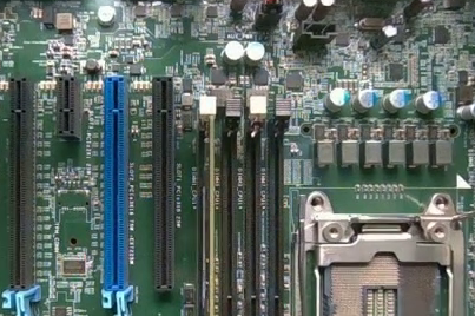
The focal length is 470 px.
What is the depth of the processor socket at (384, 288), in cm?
21.6
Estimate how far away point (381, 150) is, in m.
0.205
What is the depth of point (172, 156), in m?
0.204
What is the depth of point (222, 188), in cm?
20.7
